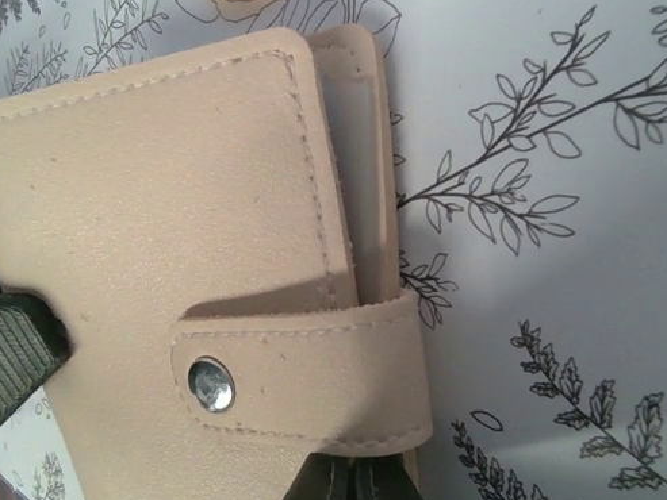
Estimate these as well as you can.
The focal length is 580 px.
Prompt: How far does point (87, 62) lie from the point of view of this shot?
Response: 15.8 centimetres

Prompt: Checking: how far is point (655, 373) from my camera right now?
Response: 6.8 centimetres

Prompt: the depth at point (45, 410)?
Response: 20.3 centimetres

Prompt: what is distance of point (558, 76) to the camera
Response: 7.4 centimetres

